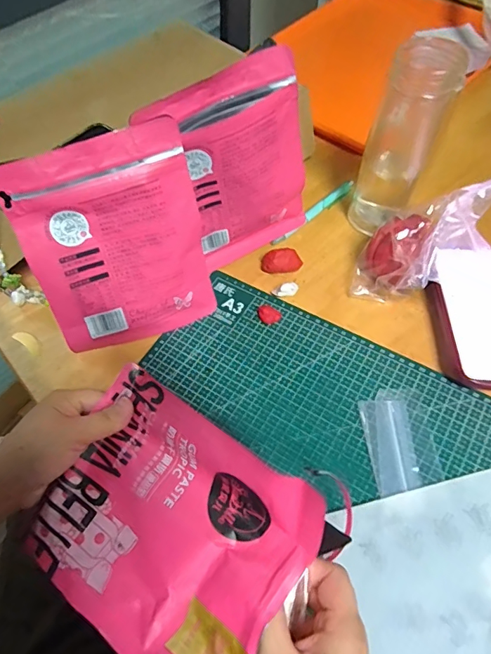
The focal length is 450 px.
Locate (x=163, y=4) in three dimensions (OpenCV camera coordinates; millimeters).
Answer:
(-122, -466, 657)

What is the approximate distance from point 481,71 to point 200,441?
28.08 inches

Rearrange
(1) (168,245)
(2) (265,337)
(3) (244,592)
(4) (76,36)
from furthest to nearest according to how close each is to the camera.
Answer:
1. (4) (76,36)
2. (2) (265,337)
3. (1) (168,245)
4. (3) (244,592)

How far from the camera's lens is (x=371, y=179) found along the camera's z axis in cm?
51.3

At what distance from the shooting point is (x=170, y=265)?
421 mm

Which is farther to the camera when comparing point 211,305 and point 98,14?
point 98,14

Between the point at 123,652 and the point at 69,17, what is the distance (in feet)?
2.22

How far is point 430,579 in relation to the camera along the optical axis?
34.8 cm

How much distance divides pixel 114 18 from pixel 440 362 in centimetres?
60.7

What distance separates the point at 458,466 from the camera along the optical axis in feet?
1.30

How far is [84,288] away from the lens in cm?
40.9

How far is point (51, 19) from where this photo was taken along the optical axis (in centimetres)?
54.9

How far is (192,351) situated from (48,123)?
1.084ft

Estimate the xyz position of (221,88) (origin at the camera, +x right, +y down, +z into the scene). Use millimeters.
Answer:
(-23, -209, 400)

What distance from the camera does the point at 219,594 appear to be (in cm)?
26.8

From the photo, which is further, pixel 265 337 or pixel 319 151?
pixel 319 151

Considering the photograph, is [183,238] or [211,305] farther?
[211,305]

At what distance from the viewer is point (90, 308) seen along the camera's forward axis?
0.42 m

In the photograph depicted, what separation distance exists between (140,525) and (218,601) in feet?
0.24

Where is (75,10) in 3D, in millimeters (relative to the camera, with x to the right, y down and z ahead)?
(-217, -400, 565)

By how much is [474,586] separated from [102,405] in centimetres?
31.0

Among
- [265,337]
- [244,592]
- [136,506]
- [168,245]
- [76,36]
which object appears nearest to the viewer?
[244,592]

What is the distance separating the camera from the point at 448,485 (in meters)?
0.38
